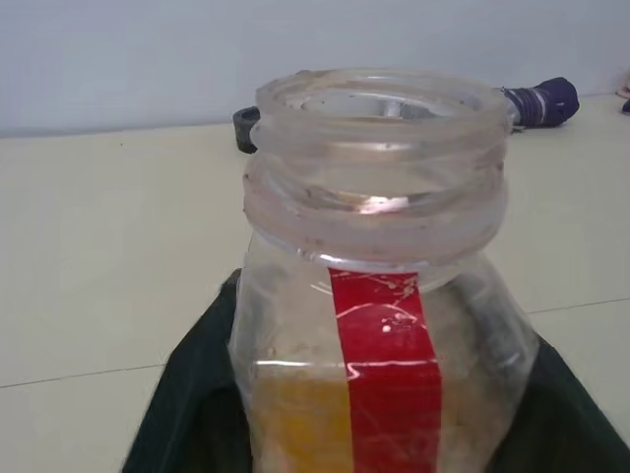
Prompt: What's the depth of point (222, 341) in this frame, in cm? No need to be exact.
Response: I'd estimate 7 centimeters.

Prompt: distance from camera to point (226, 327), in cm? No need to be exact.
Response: About 7 centimeters from the camera.

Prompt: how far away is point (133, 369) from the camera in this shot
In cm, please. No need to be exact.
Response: I'd estimate 20 centimeters.

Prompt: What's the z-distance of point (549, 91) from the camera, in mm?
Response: It's 449 millimeters away.

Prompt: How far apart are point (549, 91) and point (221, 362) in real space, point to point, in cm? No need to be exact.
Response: Looks like 52 centimeters.

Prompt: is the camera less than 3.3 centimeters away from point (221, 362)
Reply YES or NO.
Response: NO

